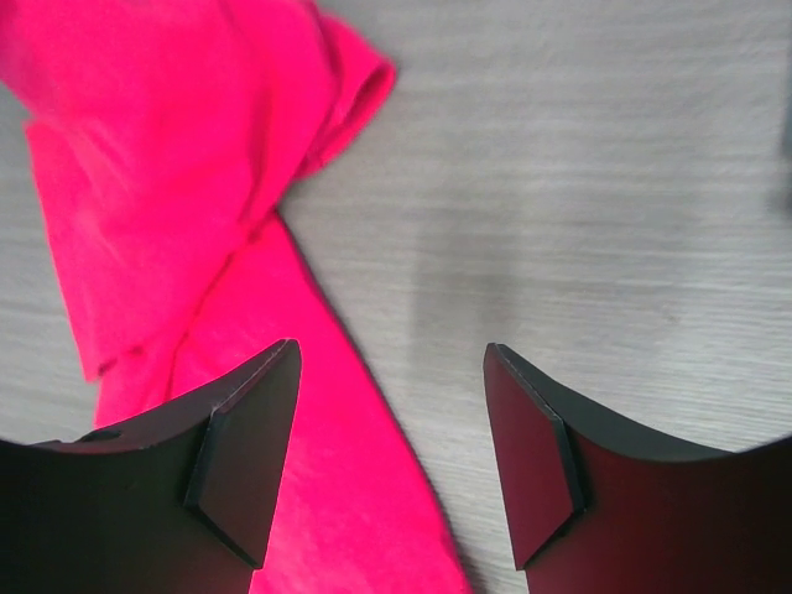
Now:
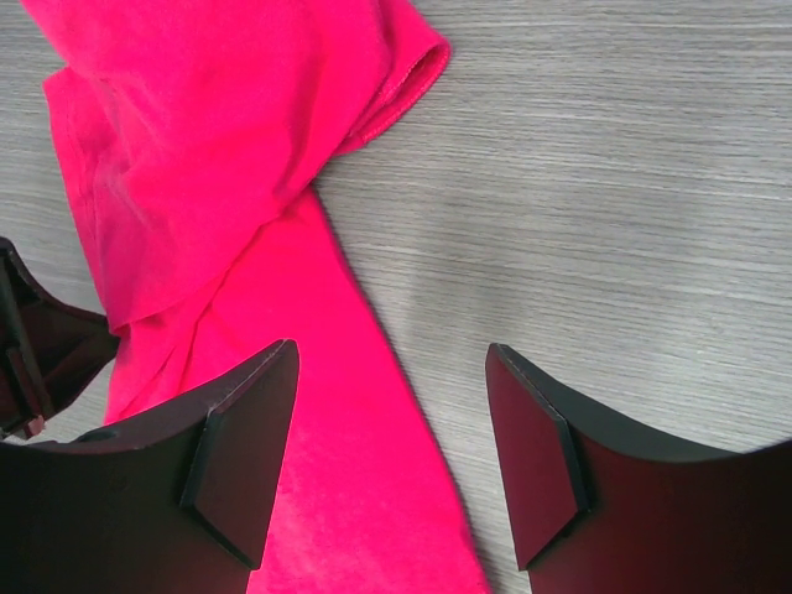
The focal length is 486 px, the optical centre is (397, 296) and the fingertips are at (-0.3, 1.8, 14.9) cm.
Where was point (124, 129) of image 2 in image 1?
[93, 173]
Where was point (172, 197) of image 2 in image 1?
[141, 232]
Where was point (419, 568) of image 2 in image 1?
[404, 578]
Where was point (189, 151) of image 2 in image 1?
[153, 188]
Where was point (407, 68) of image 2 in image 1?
[354, 90]
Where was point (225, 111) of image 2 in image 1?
[183, 146]
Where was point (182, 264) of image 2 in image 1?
[157, 295]
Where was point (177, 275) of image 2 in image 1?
[153, 306]
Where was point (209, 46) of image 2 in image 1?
[162, 88]
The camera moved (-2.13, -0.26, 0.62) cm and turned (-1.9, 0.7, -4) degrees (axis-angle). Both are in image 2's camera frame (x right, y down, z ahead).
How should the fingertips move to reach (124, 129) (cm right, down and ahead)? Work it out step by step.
Same point in image 1: (93, 173)
Lens distortion: small
Corrected for the turn = (93, 173) rotated by (1.9, -0.7, 4) degrees = (92, 133)
Parallax in x = 92 − 124 = -32 px
Pixels from centre = 92 − 397 = -305 px
Depth = (focal length × move right − pixels from centre × move ahead) / parallax = (486 × (-2.13) − (-305) × 0.62) / (-32) = (-1035.18 − (-189.1)) / (-32) = -846.08 / (-32) = 26.4 cm
Right of the camera ≈ -15.1 cm
Down from the camera ≈ -9.2 cm
Offset = (right, down, depth) − fingertips = (-15.1, -9.2, 26.4) − (-0.3, 1.8, 14.9) = (-14.8, -11.0, 11.5) cm
Would the fingertips close on that exact spot? no
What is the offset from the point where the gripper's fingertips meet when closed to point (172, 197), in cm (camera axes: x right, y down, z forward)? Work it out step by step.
Same point in image 1: (141, 232)
Lens distortion: small
Corrected for the turn = (141, 232) rotated by (1.9, -0.7, 4) degrees = (138, 197)
Parallax in x = 138 − 172 = -34 px
Pixels from centre = 138 − 397 = -259 px
Depth = (focal length × move right − pixels from centre × move ahead) / parallax = (486 × (-2.13) − (-259) × 0.62) / (-34) = (-1035.18 − (-160.58)) / (-34) = -874.6 / (-34) = 25.7 cm
Right of the camera = (x − centre x) × depth / focal length = (172 − 397) × 25.7 / 486 = -11.9 cm
Down from the camera = (y − centre y) × depth / focal length = (197 − 296) × 25.7 / 486 = -5.2 cm
Offset = (right, down, depth) − fingertips = (-11.9, -5.2, 25.7) − (-0.3, 1.8, 14.9) = (-11.6, -7.0, 10.8) cm
Would the fingertips close on that exact spot? no
